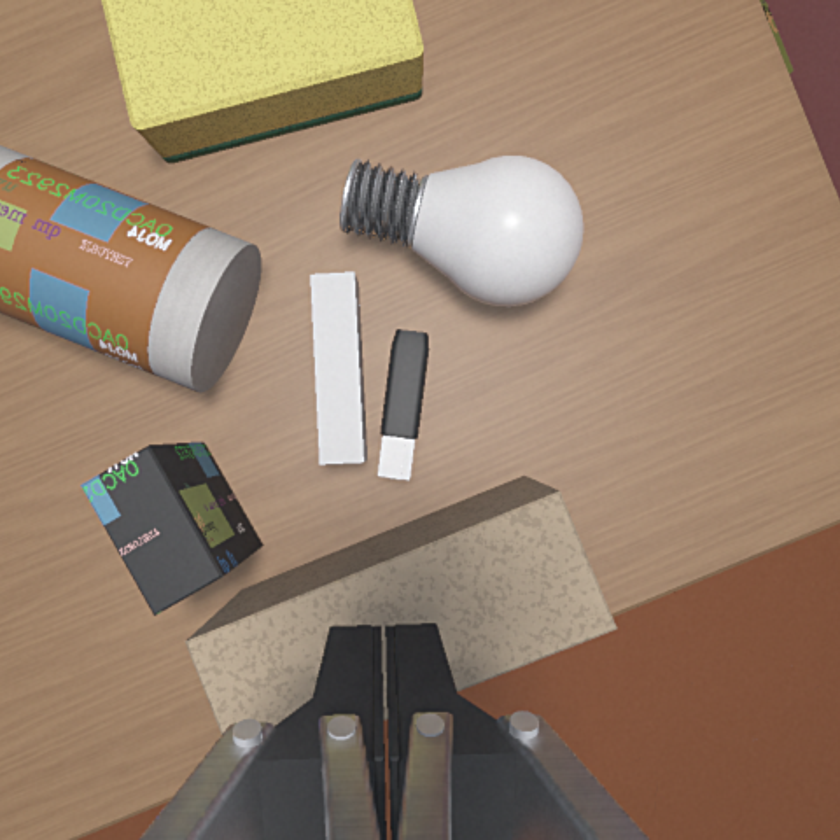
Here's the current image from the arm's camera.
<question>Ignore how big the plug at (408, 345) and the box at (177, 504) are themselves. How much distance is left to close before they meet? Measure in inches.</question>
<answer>2.0 inches</answer>
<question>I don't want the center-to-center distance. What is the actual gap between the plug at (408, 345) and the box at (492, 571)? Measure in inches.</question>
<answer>0.6 inches</answer>
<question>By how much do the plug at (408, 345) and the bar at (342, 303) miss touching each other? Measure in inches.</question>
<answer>0.2 inches</answer>
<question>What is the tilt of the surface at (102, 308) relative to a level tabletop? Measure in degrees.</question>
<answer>28 degrees</answer>
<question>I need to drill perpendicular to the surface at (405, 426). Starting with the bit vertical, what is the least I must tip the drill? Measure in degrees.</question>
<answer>1 degree</answer>
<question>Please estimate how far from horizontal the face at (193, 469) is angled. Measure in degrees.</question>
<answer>90 degrees</answer>
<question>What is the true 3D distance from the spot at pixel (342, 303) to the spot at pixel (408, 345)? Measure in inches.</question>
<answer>1.1 inches</answer>
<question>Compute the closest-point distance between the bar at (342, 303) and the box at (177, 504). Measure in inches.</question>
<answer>1.4 inches</answer>
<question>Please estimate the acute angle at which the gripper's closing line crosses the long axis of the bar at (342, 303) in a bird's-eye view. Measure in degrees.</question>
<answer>89 degrees</answer>
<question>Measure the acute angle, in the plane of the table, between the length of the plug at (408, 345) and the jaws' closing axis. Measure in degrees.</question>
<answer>81 degrees</answer>
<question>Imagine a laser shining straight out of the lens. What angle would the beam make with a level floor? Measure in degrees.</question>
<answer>89 degrees</answer>
